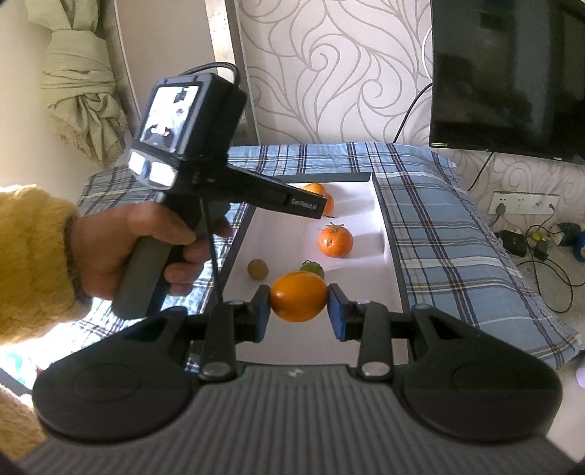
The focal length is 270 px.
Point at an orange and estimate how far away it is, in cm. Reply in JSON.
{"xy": [297, 294], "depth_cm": 12.4}
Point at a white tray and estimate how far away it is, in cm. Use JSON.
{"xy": [281, 239], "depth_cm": 35.0}
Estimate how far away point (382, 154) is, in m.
0.51
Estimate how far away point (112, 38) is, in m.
0.49
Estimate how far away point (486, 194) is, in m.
0.71
